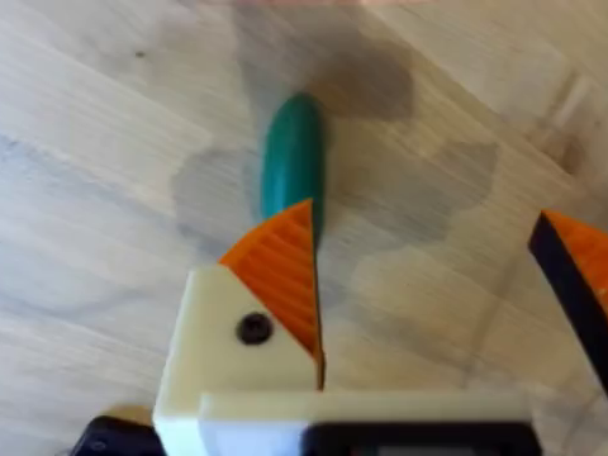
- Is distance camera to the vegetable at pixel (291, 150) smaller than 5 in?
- No
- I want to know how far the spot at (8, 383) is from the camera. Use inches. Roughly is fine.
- Maybe 10 in.
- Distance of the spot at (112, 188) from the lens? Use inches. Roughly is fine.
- It's roughly 9 in from the lens.
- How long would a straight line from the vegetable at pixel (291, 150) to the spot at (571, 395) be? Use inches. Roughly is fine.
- The distance is about 12 in.
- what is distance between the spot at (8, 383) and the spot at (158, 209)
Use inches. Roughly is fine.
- roughly 5 in
